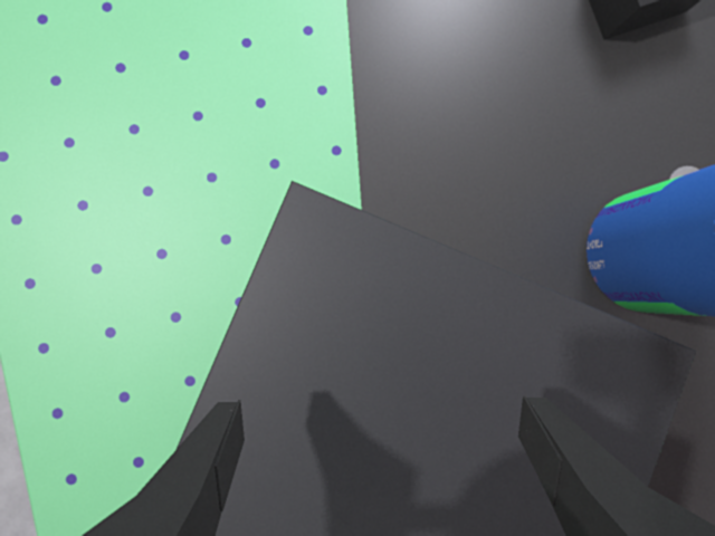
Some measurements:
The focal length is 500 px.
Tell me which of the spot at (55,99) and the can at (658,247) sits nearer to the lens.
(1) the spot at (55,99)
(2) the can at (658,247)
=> 2
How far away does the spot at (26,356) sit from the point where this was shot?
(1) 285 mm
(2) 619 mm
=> 1
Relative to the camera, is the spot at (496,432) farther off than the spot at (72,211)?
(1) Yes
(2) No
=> 2
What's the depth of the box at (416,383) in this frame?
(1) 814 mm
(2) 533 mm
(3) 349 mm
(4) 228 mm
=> 4
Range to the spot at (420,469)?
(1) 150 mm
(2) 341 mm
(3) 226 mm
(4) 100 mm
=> 3
